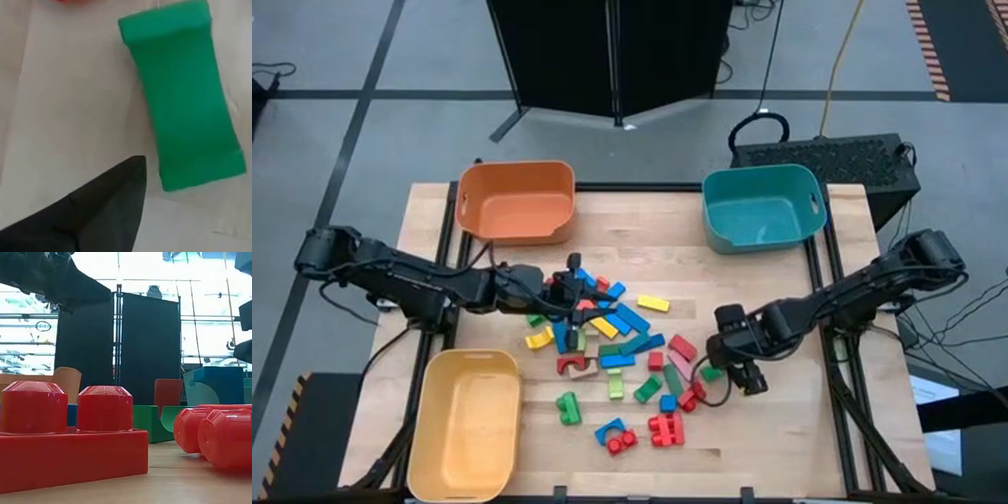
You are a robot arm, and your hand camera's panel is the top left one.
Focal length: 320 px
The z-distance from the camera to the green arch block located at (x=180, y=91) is 11 cm.
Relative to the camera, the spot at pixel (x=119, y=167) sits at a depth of 10 cm.
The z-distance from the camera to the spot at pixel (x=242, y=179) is 13 cm.
